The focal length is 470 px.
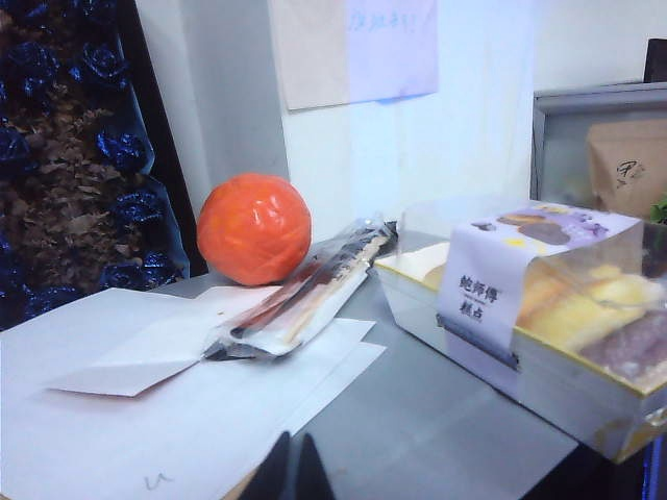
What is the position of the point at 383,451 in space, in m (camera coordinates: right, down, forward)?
(0.014, 0.068, 0.160)

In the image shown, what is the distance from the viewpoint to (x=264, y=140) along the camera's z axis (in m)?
0.567

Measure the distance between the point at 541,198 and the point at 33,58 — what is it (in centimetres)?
103.1

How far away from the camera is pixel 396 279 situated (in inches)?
9.03

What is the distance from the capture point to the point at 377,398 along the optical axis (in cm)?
18.8

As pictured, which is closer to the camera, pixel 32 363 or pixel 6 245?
pixel 32 363

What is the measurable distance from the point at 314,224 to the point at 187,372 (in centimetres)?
39.2

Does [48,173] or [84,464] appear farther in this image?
[48,173]

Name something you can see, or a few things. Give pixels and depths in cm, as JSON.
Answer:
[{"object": "orange ball", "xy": [256, 228], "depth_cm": 29.3}, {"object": "snack wrapper", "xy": [303, 296], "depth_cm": 27.9}]

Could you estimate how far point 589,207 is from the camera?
3.467 ft

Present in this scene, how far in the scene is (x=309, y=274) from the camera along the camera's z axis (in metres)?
0.313

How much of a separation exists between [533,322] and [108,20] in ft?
1.700

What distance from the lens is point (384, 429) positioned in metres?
0.170

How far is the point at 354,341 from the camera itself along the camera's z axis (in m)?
0.235

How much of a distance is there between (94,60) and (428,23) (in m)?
0.442

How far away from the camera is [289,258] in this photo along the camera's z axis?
1.011 feet

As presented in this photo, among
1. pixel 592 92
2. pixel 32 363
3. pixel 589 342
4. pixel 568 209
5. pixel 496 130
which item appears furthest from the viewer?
pixel 592 92

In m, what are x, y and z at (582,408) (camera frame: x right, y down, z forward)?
(0.076, 0.050, 0.151)
